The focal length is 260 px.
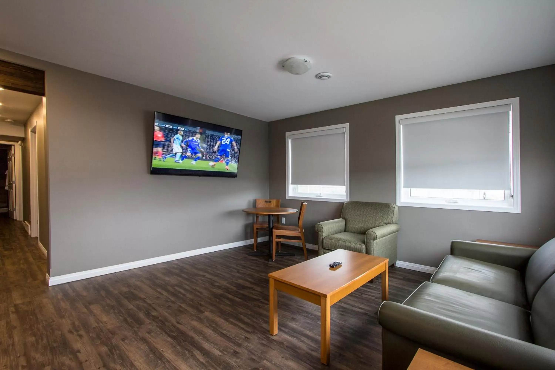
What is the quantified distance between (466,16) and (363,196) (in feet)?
8.83

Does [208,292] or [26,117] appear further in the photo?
[26,117]

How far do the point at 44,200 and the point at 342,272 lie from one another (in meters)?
3.97

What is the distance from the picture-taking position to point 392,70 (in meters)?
3.05

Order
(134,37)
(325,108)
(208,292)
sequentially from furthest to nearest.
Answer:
(325,108), (208,292), (134,37)

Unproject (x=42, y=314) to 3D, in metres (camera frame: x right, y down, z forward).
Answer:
(-2.16, 1.20, 2.39)

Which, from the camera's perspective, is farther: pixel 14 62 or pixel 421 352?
pixel 14 62

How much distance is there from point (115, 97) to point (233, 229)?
2.85 m

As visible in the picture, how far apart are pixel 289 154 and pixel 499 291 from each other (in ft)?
13.1

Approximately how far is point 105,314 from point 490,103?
190 inches

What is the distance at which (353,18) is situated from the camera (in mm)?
2105

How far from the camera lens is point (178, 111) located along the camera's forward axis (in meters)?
4.16

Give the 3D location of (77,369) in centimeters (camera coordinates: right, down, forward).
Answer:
(-132, 122, 171)

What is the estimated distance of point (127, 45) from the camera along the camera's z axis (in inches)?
100

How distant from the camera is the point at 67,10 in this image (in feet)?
6.68

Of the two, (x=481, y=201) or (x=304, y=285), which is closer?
(x=304, y=285)

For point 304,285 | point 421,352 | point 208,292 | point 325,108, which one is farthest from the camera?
point 325,108

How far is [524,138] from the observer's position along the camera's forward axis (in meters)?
3.02

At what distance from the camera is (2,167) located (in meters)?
9.49

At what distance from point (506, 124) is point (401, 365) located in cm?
328

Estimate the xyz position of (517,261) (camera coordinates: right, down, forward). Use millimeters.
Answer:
(2152, 690, 2330)

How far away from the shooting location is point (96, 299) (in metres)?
2.69

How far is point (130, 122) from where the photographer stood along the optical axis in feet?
11.9
